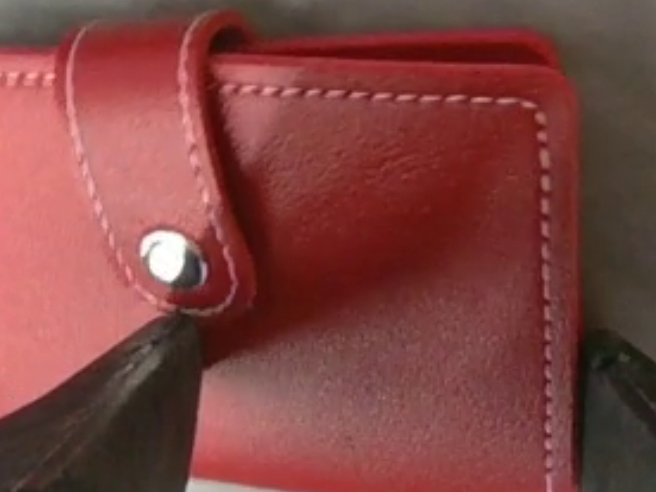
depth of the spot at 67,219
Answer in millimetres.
147 mm
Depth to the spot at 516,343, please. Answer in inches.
5.2 in
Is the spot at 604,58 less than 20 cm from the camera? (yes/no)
yes
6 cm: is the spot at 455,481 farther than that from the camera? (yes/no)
yes
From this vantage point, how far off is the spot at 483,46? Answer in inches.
4.9 in
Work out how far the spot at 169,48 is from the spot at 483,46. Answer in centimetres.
3.9 cm
